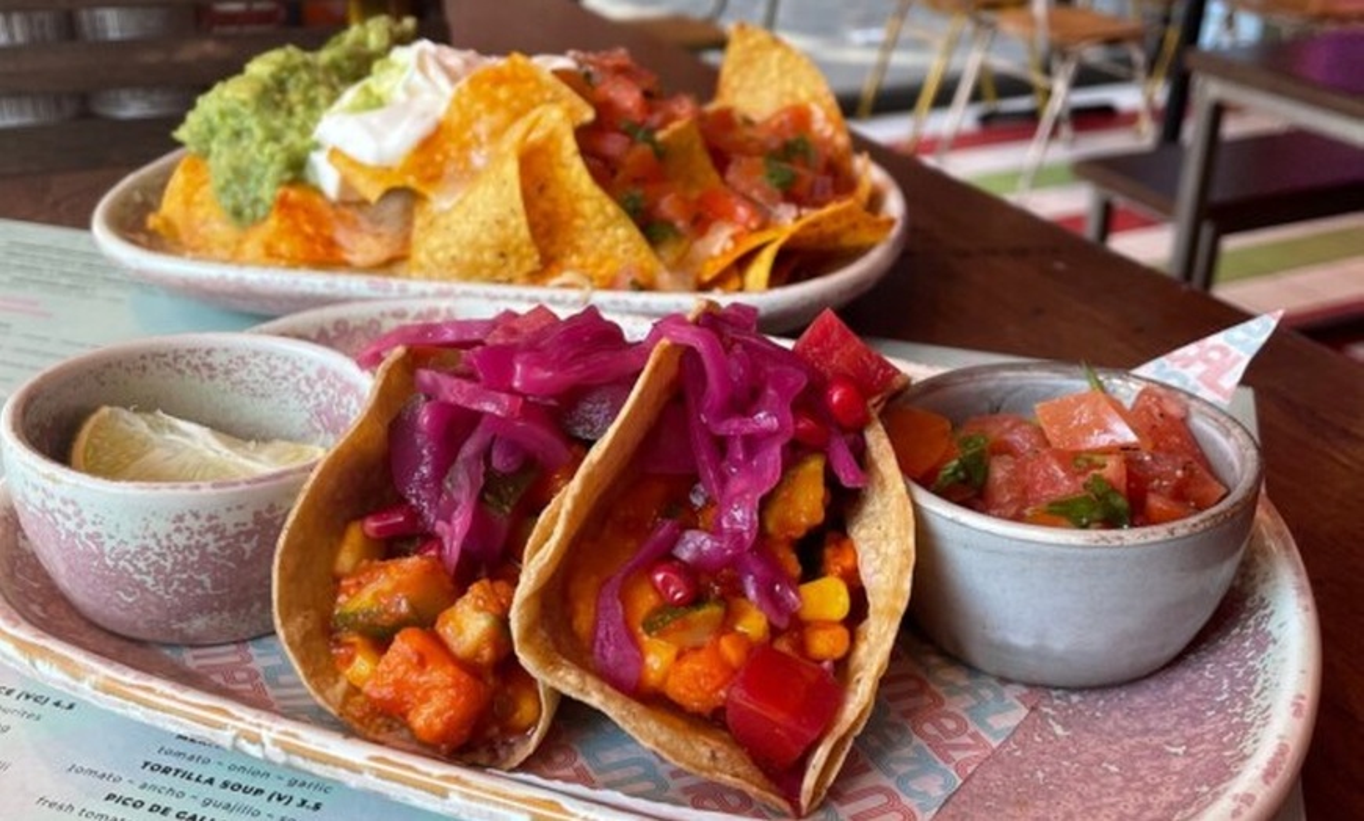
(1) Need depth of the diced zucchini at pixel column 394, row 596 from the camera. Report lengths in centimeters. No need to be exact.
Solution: 48cm.
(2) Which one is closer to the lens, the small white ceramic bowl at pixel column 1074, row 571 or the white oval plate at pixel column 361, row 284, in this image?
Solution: The small white ceramic bowl.
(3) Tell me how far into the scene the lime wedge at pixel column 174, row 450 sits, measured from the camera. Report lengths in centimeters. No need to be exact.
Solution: 52cm.
